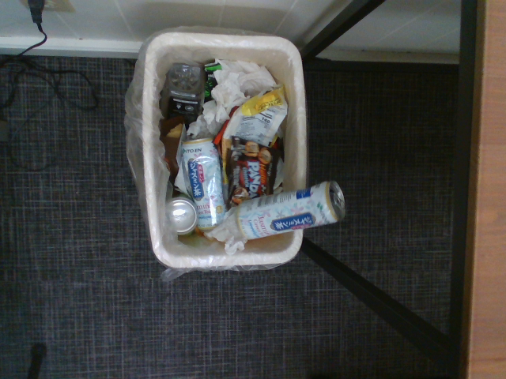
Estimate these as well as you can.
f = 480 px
The can @ (201,157) — depth? (in cm)
Answer:
around 73.9 cm
how long is the can @ (201,157)
(in cm)
Answer:
around 13.8 cm
open gripper how much for the can @ (201,157)? (in cm)
Answer:
around 5.2 cm
